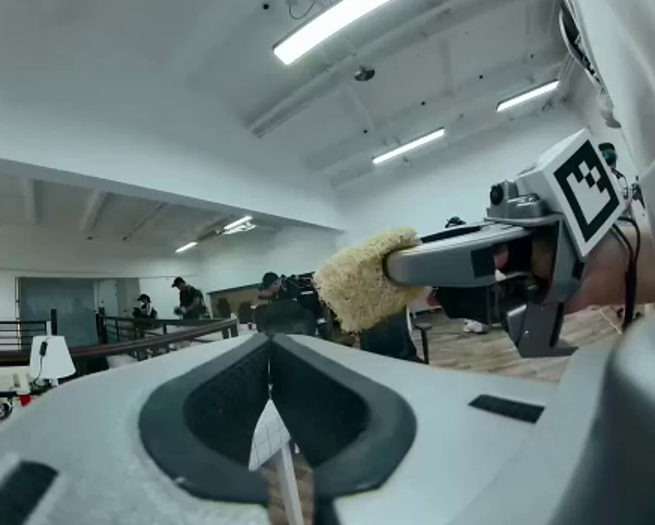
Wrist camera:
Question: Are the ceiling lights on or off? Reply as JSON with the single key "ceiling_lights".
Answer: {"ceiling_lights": "on"}

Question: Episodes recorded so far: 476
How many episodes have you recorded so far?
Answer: 476 episodes

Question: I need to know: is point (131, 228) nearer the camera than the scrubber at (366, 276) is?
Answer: Nope.

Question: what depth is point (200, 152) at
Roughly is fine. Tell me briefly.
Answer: Estimated at 1.8 m.

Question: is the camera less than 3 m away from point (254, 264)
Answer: Nope.

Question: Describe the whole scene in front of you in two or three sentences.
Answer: A gripper with a black-and-white square marker on it reaches in from the right, holding a rough, pale yellow sponge-like object. In the foreground is a pale grey surface with a dark, angular piece at its centre. Behind are several people in dark clothing, railings and white walls under long ceiling lights.

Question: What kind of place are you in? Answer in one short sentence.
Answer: You are in a large indoor room with white walls and a wood-look floor.

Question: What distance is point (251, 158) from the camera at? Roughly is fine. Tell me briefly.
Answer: About 2.5 m from the camera.

